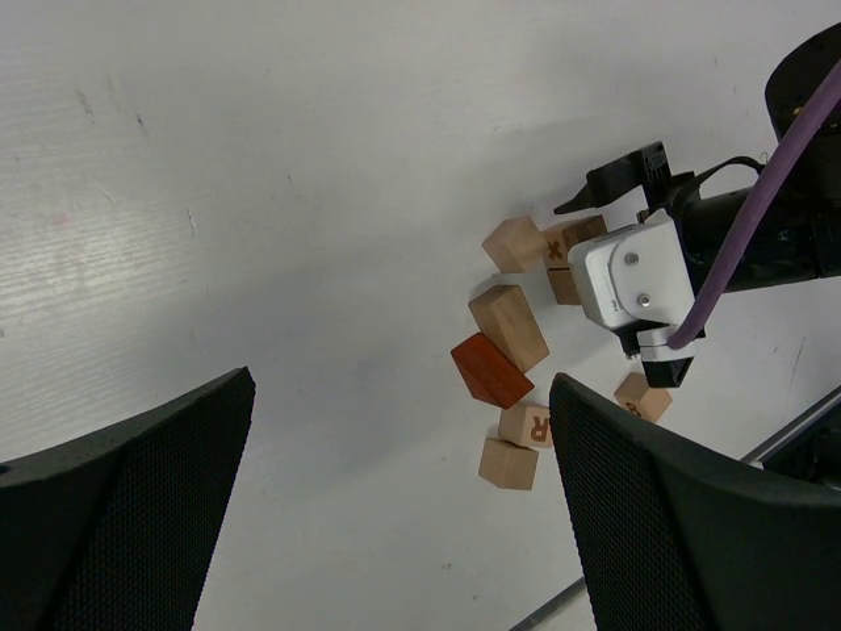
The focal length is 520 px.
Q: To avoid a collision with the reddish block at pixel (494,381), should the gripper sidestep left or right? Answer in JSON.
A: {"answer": "left"}
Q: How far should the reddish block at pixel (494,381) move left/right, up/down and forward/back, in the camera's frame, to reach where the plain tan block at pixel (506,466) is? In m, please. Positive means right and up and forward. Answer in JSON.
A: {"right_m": 0.011, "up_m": -0.063, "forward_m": 0.012}
